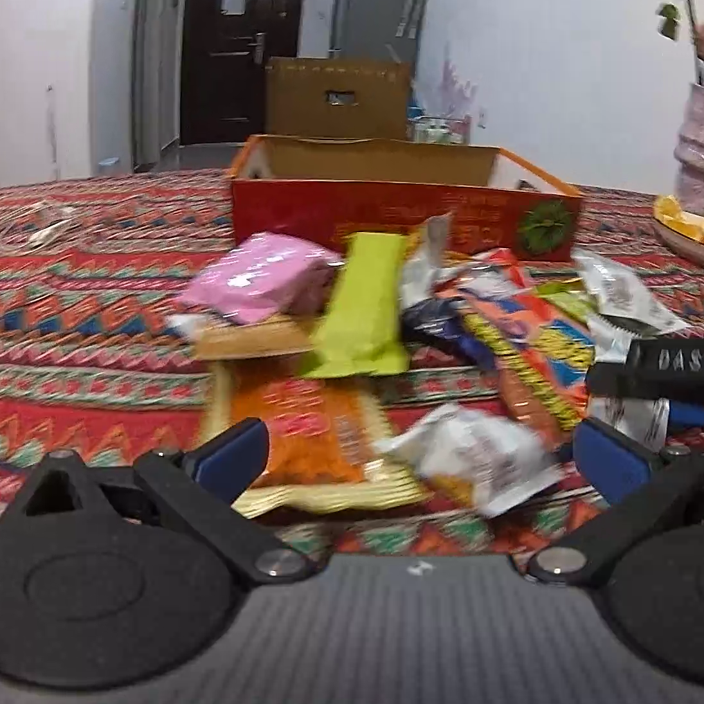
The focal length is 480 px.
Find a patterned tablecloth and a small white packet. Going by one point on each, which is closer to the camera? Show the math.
Patterned tablecloth: pixel (41, 326), depth ≈ 25.8 cm
Small white packet: pixel (478, 455), depth ≈ 18.7 cm
Depths: 18.7 < 25.8
Answer: small white packet
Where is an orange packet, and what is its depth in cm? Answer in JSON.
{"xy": [305, 436], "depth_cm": 20.8}
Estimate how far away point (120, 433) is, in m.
0.200
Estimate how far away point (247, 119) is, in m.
4.207
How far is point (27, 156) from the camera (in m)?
1.964
